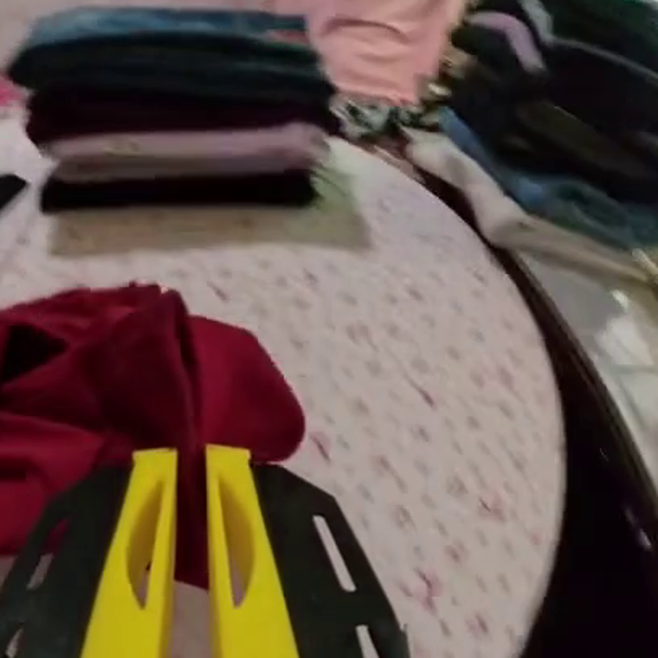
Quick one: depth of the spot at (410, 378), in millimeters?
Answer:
388
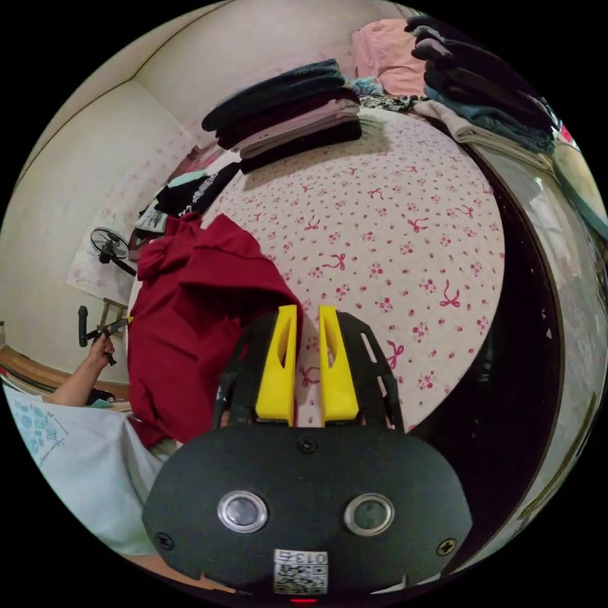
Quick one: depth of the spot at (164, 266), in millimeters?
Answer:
391
